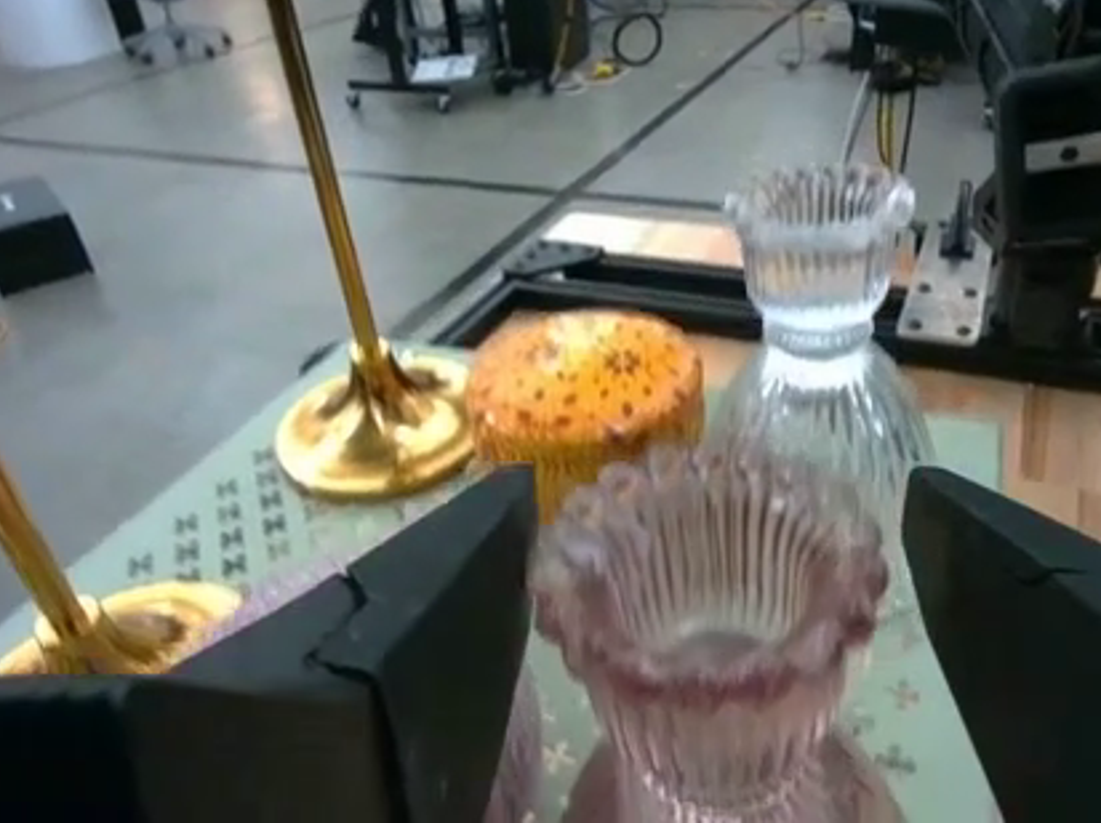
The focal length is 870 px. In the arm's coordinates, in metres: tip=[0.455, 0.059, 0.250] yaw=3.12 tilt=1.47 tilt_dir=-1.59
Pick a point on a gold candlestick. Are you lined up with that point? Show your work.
Gold candlestick: at (377, 435)
Spot straight below the gripper: (726, 504)
Offset right in the image ≈ -0.089 m
Offset up in the image ≈ 0.120 m
Image right, in the arm's axes = (cos(yaw), sin(yaw)) = (cos(3.12), sin(3.12)) = (-1.000, 0.022)
Image up, in the arm's axes = (-sin(yaw), cos(yaw)) = (-0.022, -1.000)
Move = offset right * image right + offset up * image up = -0.089 * (-1.000, 0.022) + 0.120 * (-0.022, -1.000) = (0.086, -0.122) m
Goal = tip + move = (0.455, 0.059) + (0.086, -0.122) = (0.541, -0.063) m
Length of the move = sqrt(0.086^2 + (-0.122)^2) = 0.149 m
Lined up (within 0.02 m)? 0.149 >= 0.02, so no
